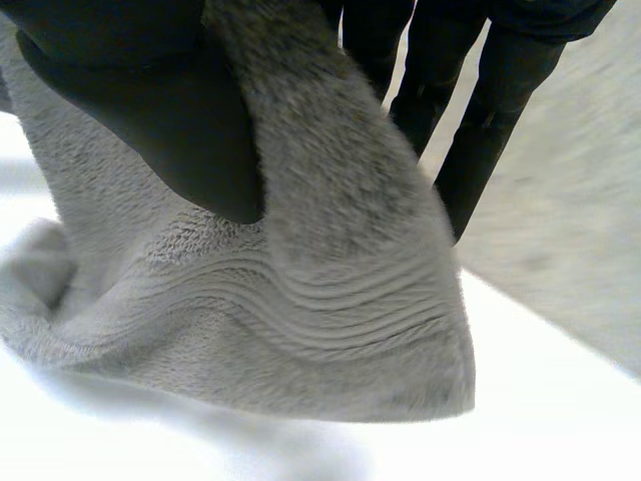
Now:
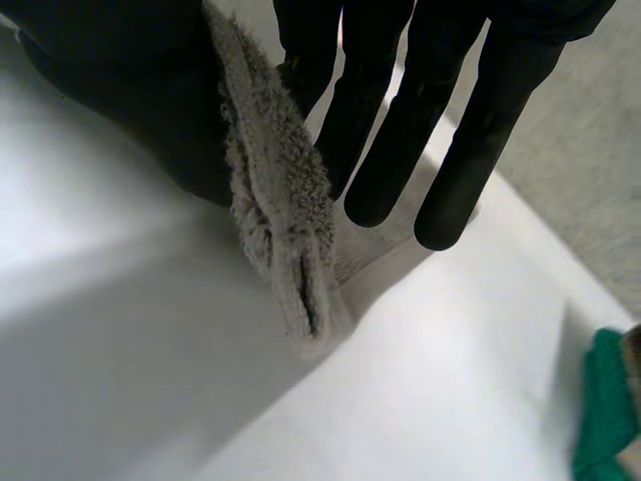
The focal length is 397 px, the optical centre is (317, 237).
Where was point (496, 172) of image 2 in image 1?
[562, 328]
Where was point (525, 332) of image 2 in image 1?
out of view
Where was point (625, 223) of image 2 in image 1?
out of view
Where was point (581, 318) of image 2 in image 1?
out of view
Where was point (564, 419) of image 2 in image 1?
out of view
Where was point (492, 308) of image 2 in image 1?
out of view
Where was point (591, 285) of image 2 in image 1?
out of view
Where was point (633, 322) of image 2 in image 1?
out of view
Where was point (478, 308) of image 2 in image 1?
out of view
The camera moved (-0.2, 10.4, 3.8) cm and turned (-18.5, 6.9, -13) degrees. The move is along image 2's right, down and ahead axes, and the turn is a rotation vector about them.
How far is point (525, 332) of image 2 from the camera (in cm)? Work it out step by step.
In image 1: out of view, so can't triangulate
Estimated depth ~ 31.2 cm
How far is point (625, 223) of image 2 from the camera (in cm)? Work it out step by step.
In image 1: out of view, so can't triangulate
Estimated depth ~ 52.2 cm
